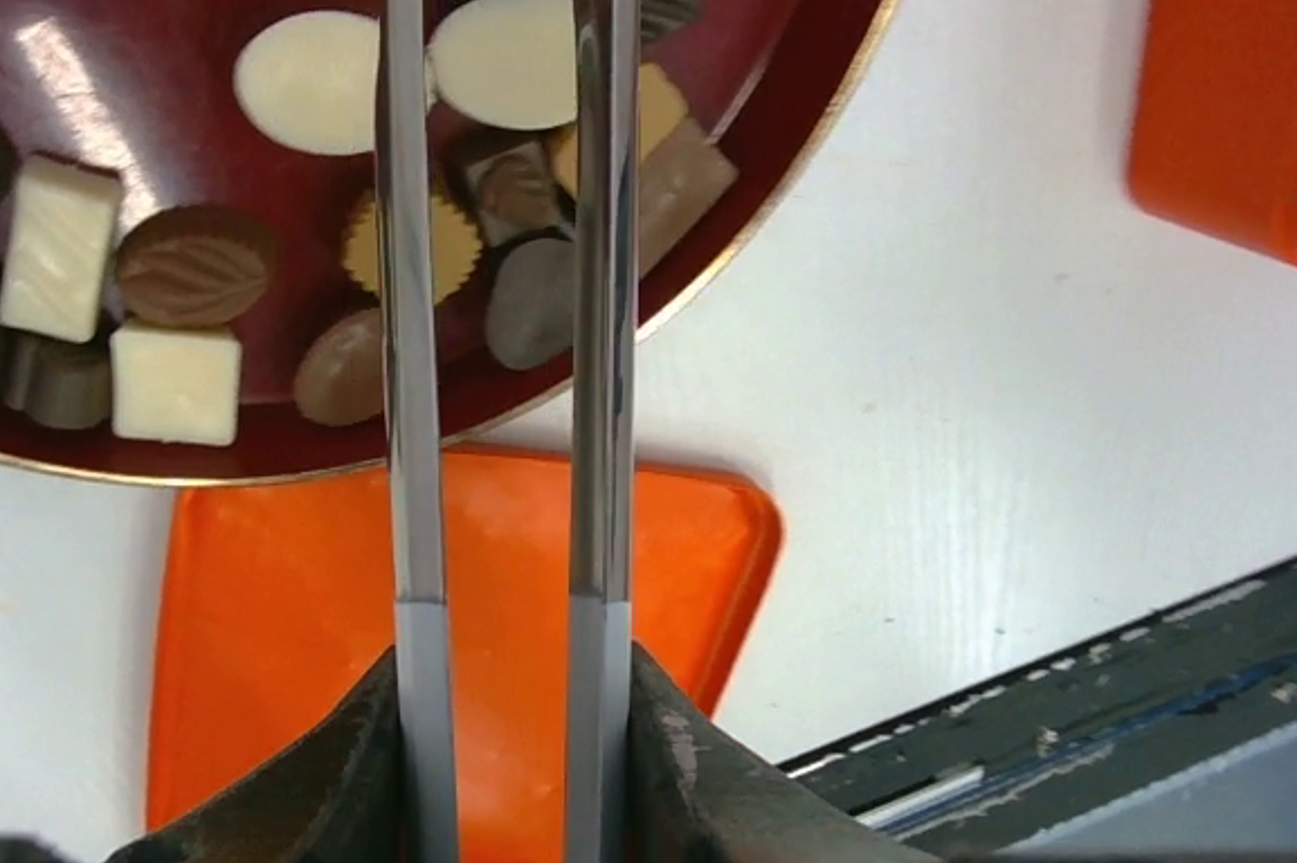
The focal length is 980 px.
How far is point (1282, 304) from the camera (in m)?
0.330
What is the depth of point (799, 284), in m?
0.277
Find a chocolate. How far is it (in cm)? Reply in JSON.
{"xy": [201, 250], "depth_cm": 21.3}
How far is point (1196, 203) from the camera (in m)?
0.264
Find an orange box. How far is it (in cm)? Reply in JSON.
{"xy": [1273, 100], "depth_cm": 23.3}
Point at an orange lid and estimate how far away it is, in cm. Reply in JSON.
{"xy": [279, 587], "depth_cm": 28.0}
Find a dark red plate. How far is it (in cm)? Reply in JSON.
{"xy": [95, 64], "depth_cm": 20.1}
